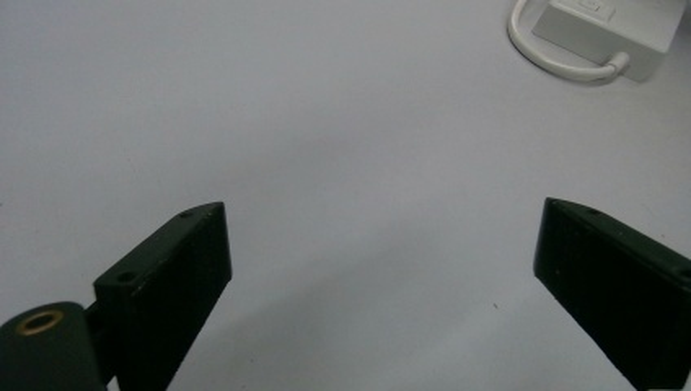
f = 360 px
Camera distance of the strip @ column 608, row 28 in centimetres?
24.6 centimetres

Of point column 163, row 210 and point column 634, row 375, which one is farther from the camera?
Point column 163, row 210

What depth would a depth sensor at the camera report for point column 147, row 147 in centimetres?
17.3 centimetres

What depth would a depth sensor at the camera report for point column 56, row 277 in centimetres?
13.3 centimetres

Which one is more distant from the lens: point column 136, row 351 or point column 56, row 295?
Point column 56, row 295

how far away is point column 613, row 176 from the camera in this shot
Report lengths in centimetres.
19.7 centimetres

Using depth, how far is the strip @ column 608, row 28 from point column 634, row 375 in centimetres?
26.7 centimetres

